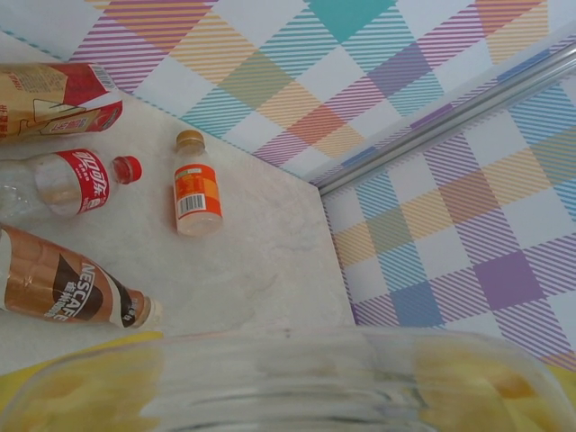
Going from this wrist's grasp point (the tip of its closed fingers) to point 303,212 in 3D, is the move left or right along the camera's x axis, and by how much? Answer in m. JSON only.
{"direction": "right", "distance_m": 0.044}

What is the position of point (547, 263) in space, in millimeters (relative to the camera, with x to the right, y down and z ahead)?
(459, 80, 606)

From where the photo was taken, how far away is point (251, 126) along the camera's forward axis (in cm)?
64.1

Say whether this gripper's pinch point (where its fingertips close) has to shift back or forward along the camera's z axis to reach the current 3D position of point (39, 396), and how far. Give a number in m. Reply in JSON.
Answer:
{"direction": "back", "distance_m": 0.032}

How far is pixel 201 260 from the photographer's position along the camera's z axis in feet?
1.56

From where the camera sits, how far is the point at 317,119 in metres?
0.67

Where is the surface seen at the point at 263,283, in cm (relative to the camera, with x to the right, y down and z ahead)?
(-3.1, 10.5, 55.8)

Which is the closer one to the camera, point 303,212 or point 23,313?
point 23,313

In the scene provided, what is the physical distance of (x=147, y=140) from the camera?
0.49 meters

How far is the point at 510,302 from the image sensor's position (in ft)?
2.06

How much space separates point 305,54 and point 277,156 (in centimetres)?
25.3

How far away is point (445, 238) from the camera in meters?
0.72

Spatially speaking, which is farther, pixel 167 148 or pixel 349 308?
pixel 349 308

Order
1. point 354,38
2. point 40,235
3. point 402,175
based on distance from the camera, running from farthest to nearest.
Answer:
1. point 402,175
2. point 354,38
3. point 40,235

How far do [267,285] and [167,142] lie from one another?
0.27 meters

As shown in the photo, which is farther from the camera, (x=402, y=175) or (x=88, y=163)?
(x=402, y=175)

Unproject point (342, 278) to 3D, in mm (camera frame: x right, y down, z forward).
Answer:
(132, 136, 782)

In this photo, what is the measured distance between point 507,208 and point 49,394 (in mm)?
758

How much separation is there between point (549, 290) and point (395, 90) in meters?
0.44

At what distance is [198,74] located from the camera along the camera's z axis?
1.677 ft

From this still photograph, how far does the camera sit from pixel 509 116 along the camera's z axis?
2.259 feet

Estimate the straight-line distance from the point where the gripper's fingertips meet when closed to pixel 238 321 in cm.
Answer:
40.9

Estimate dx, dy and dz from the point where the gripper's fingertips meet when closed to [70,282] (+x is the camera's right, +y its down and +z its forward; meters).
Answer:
(-0.168, 0.016, 0.183)

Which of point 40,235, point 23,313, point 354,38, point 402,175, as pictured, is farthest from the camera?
point 402,175

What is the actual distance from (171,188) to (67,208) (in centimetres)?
17.7

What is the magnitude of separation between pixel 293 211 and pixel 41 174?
1.613 ft

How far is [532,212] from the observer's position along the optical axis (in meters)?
0.64
